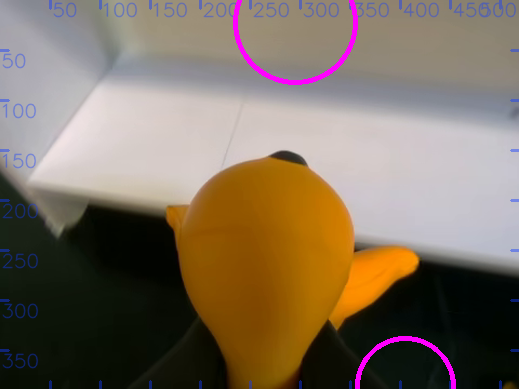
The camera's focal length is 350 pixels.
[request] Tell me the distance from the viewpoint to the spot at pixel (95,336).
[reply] ~30.3 cm.
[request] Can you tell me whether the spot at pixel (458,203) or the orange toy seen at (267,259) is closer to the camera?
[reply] The orange toy seen at (267,259).
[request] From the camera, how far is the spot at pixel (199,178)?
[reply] ~29.3 cm.
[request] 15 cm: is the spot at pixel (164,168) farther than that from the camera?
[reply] Yes.
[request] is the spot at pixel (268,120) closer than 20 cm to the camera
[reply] No.
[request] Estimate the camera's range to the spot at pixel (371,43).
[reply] ~33.4 cm.
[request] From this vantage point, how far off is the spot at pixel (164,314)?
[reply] ~31.5 cm.
